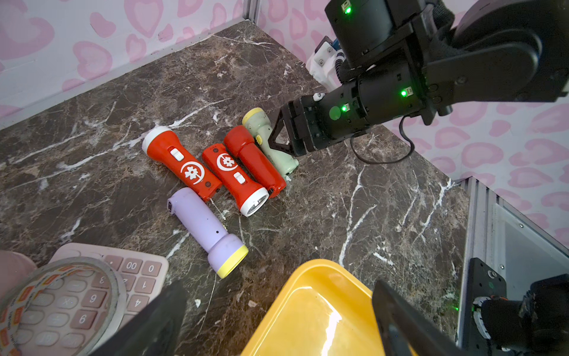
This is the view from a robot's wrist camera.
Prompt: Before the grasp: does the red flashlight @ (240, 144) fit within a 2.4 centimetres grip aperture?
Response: No.

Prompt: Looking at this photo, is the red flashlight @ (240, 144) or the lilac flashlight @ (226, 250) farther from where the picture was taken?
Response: The red flashlight.

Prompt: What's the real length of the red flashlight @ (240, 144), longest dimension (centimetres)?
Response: Roughly 12.1 centimetres.

